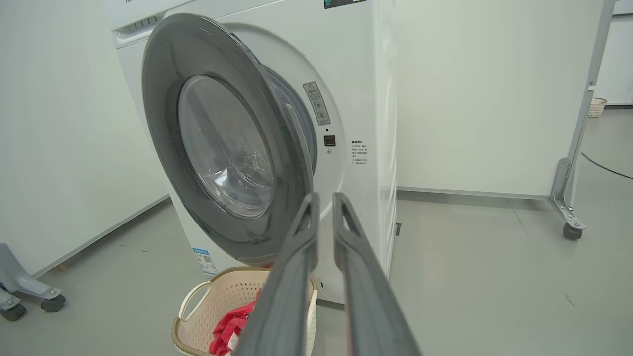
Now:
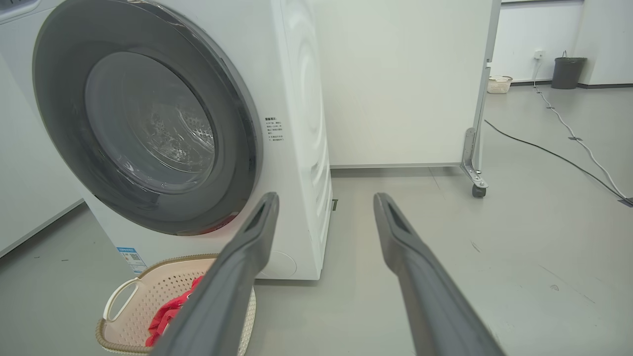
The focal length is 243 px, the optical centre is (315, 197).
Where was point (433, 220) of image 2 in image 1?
[515, 260]
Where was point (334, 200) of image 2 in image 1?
[397, 223]
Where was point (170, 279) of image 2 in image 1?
[237, 286]
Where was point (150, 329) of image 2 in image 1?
[215, 333]
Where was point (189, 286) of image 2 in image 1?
[253, 295]
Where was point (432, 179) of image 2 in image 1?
[513, 212]
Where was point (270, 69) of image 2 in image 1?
[364, 94]
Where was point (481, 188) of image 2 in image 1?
[577, 229]
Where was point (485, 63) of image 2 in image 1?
[588, 86]
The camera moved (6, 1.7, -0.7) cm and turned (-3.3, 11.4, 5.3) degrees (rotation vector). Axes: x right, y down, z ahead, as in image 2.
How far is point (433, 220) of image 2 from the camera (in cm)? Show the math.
Same point in image 1: (515, 260)
Lens distortion: too large to triangulate
Depth ≈ 87.5 cm
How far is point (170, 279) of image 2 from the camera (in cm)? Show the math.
Same point in image 1: (237, 286)
Lens distortion: small
Corrected for the turn = (237, 286) rotated by (3.3, -11.4, -5.3) degrees = (191, 287)
Shift in x = 191 − 170 = 21 px
Pixels from centre = 191 − 315 = -124 px
Depth = (focal length × move right − pixels from centre × move ahead) / shift = (243 × 6 − (-124) × (-0.7)) / 21 = (1458 − 86.8) / 21 = 1371.2 / 21 = 65.3 cm
